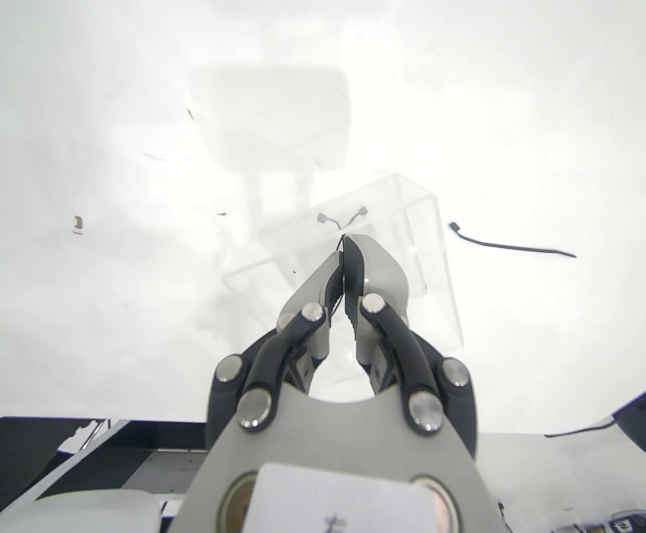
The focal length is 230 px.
[request] Please report the distance between the lens and the spot at (x=178, y=194). In cm, please. Use a full sentence.
[reply] The photo places the spot at (x=178, y=194) at a depth of 11.8 cm.
[request] Please report the distance between the lens and the spot at (x=488, y=495). In cm, please. Use a full sentence.
[reply] The photo places the spot at (x=488, y=495) at a depth of 4.6 cm.
[request] Please report the distance between the lens and the spot at (x=573, y=462). In cm, please. Use a full sentence.
[reply] The photo places the spot at (x=573, y=462) at a depth of 203.0 cm.
[request] Please report the distance between the lens and the spot at (x=373, y=187). In cm, please. Use a full sentence.
[reply] The photo places the spot at (x=373, y=187) at a depth of 12.3 cm.
[request] Please report the distance between the lens and the spot at (x=481, y=355). In cm, please. Use a full sentence.
[reply] The photo places the spot at (x=481, y=355) at a depth of 20.0 cm.
[request] Please report the distance between the lens and the spot at (x=235, y=232). In cm, please. Use a full sentence.
[reply] The photo places the spot at (x=235, y=232) at a depth of 13.0 cm.
[request] Tell me how far into the scene the spot at (x=383, y=345) sits, measured from the camera. In cm, please. Use a full sentence.
[reply] The spot at (x=383, y=345) has a depth from the camera of 7.4 cm.
[request] how far between the spot at (x=573, y=462) and the spot at (x=481, y=355)
In cm, please. Use a full sentence.
[reply] A straight line from the spot at (x=573, y=462) to the spot at (x=481, y=355) would be 327.5 cm long.
